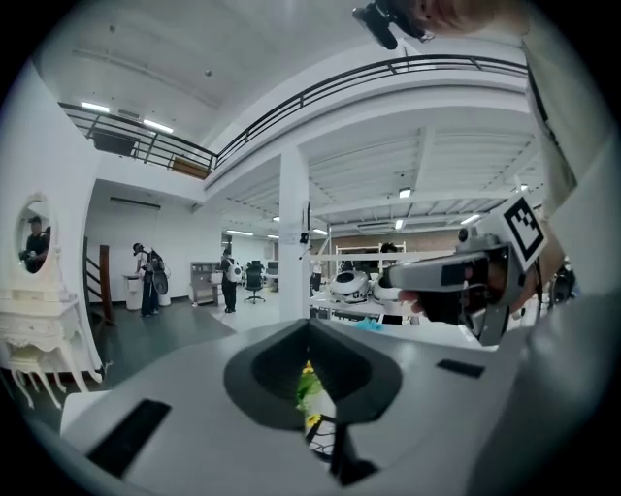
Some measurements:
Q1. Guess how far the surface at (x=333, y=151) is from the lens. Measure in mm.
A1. Estimated at 1838 mm.

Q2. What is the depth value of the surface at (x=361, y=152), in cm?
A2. About 183.7 cm.

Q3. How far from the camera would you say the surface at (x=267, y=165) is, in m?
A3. Depth: 1.786 m.

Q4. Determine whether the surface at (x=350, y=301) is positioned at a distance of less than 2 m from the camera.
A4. yes

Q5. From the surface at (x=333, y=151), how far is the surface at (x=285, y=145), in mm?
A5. About 715 mm.

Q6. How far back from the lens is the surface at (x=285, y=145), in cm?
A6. Somewhere near 149.9 cm.

